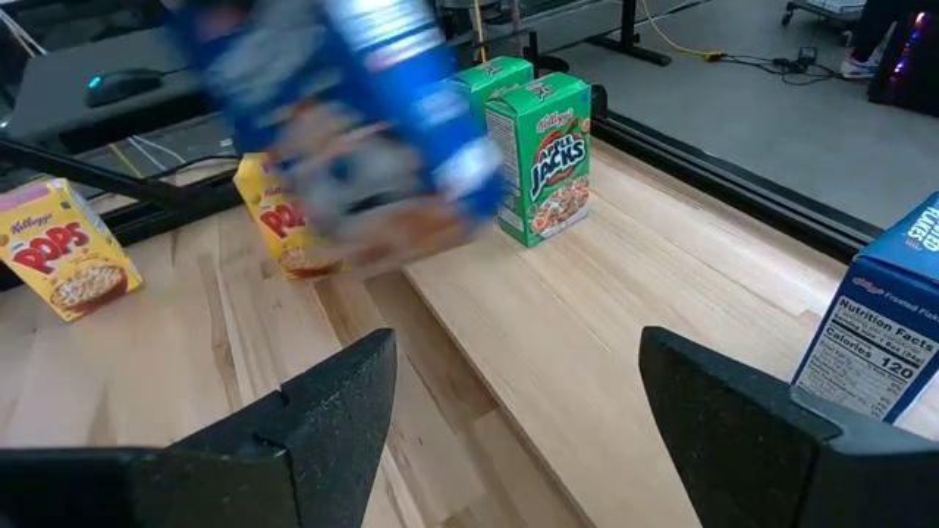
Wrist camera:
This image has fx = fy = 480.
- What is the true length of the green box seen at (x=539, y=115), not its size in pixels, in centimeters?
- Maybe 13.3 centimeters.
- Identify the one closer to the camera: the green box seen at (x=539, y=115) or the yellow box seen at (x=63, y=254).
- That's the green box.
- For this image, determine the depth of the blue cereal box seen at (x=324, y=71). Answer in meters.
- 0.177 meters or so.
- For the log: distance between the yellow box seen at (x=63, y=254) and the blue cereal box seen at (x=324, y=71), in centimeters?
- Around 44.9 centimeters, point to point.
